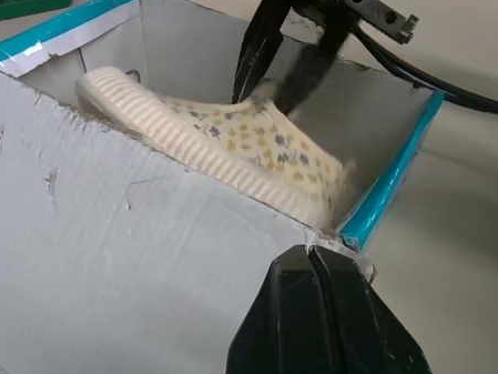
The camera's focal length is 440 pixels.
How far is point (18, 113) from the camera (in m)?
0.172
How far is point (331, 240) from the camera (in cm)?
12.8
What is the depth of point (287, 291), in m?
0.072
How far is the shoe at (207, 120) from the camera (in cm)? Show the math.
Real size ≈ 13.7 cm
Edge pixels: (101, 68), (342, 187)
Size in the image = √((342 − 101)² + (187 − 68)²) = 269 px
Distance from the camera = focal length × real size ÷ size in the image = 440 × 13.7 ÷ 269 = 22.4 cm
